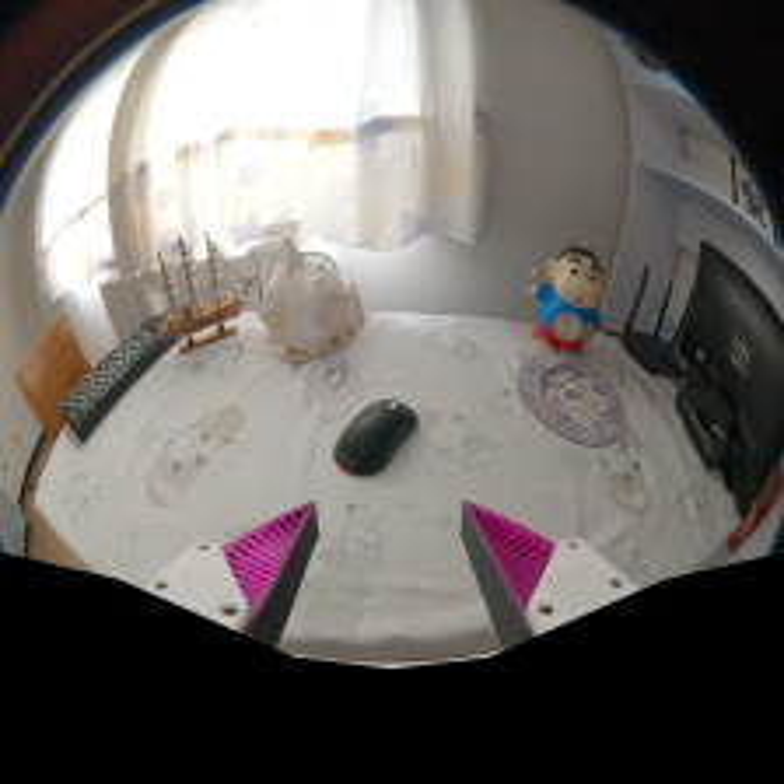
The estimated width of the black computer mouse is 64 millimeters.
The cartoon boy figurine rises 213 millimeters from the table.
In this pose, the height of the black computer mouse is 29 millimeters.
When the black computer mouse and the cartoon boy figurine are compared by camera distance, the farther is the cartoon boy figurine.
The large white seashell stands 140 millimeters high.
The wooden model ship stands 160 millimeters high.
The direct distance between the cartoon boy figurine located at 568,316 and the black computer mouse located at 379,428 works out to 424 millimeters.
